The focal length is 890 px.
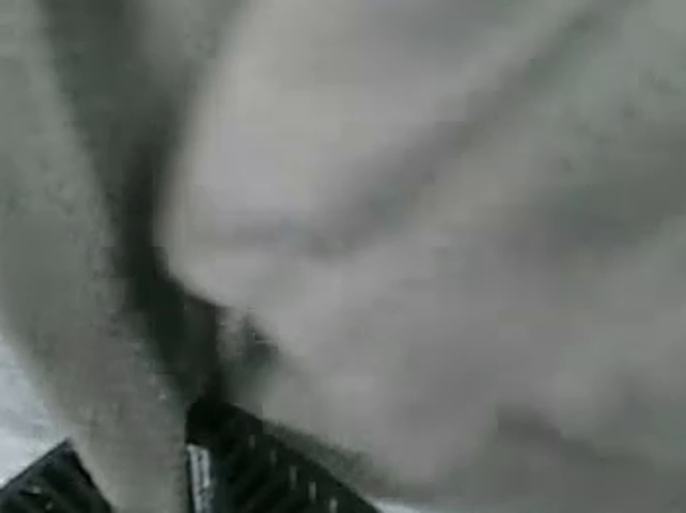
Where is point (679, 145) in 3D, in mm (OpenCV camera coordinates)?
(37, -12, 106)

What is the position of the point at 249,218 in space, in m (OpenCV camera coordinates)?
(-0.011, -0.005, 0.106)

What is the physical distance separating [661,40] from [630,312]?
0.108 feet

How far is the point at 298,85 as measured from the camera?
3.95 inches

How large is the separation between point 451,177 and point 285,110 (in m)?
0.02

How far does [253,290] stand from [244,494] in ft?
0.08

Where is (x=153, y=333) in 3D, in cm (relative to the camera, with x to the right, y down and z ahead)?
(-2.4, 1.0, 11.2)

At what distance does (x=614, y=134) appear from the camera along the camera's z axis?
104mm

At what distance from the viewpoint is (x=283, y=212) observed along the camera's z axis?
10.6 centimetres

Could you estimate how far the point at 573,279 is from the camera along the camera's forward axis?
4.43 inches

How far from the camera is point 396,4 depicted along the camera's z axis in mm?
98

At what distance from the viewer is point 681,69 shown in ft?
0.34

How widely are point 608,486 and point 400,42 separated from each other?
6.8 centimetres

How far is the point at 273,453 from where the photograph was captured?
111 mm

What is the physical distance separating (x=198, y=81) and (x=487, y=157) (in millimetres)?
34

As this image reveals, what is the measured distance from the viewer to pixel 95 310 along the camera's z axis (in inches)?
4.20

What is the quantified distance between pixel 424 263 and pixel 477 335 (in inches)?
0.49

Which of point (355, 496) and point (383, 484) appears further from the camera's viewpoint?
point (383, 484)

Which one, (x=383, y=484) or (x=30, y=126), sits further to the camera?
(x=383, y=484)

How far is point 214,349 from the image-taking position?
0.12 metres
